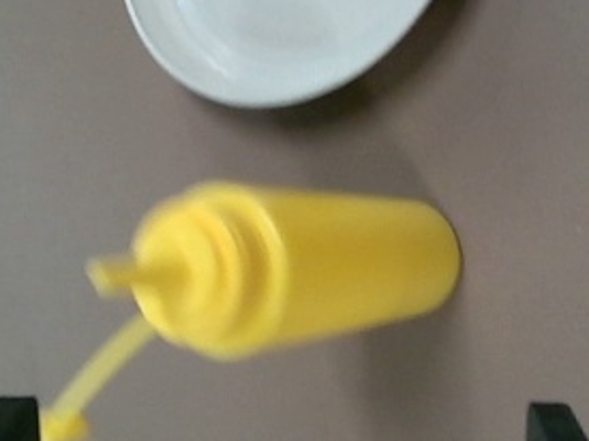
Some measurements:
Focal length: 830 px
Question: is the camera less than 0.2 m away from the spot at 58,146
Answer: Nope

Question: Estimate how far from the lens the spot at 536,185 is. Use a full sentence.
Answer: Judging by eye, the spot at 536,185 is 0.327 m from the camera.

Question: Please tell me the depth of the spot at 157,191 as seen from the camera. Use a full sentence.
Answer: The spot at 157,191 is at a depth of 0.438 m.

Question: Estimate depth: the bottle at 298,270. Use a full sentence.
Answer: The bottle at 298,270 appears at a camera distance of 0.237 m.

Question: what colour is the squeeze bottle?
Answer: bright yellow

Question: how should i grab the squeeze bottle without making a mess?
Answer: hold it gently around the body and avoid squeezing hard, in case there's something inside.

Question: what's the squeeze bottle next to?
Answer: it's next to a round, pale dish on the table.

